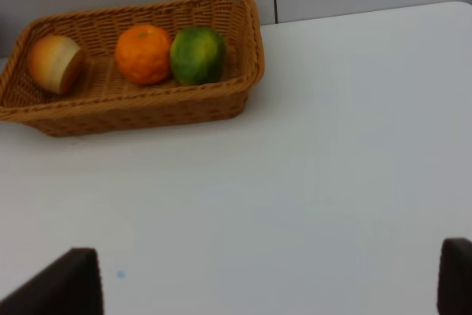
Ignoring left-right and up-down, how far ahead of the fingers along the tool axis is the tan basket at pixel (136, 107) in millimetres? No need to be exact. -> Roughly 384 mm
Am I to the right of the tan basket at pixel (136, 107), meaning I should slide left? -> Yes
